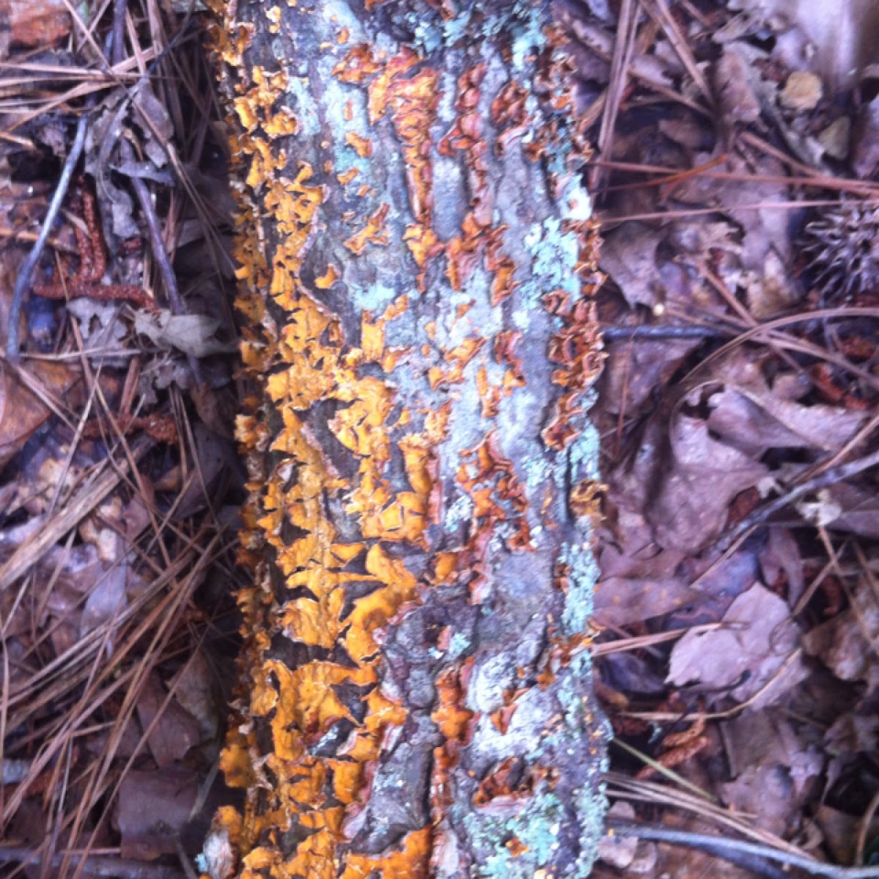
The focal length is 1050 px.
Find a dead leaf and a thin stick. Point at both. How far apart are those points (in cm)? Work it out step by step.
Dead leaf: pixel (773, 414), depth ≈ 34.3 cm
Thin stick: pixel (41, 240), depth ≈ 36.1 cm
Gap in the image plane ≈ 25.3 cm
Depth gap = 36.1 - 34.3 = 1.8 cm
Total distance = √(gap in the image plane² + depth gap²) = √(25.3² + 1.8²) = 25.4 cm
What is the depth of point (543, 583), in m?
0.297
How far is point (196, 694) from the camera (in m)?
0.361
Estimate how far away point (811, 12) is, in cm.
34.2
